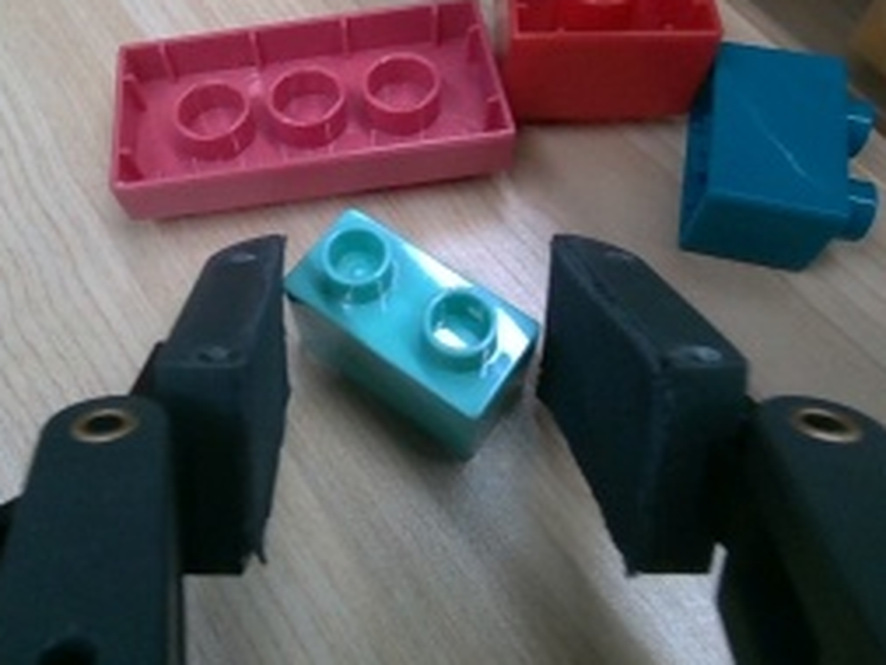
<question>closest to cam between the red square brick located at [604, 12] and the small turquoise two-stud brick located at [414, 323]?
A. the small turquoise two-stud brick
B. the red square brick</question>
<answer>A</answer>
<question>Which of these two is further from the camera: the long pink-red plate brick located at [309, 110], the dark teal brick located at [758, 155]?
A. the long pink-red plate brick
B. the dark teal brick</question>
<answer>A</answer>
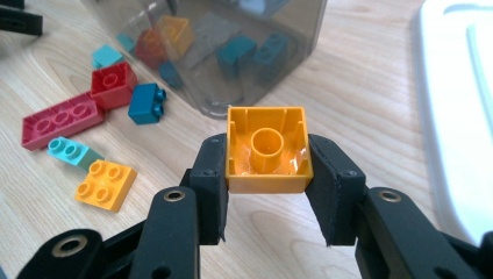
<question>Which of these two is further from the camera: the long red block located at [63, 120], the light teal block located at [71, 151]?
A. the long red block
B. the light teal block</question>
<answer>A</answer>
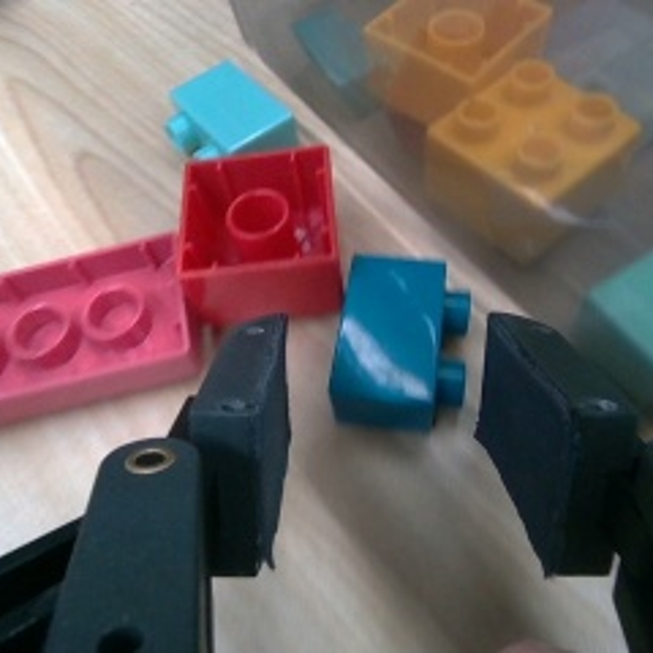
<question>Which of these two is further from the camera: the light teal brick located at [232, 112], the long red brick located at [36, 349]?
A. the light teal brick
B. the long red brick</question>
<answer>A</answer>
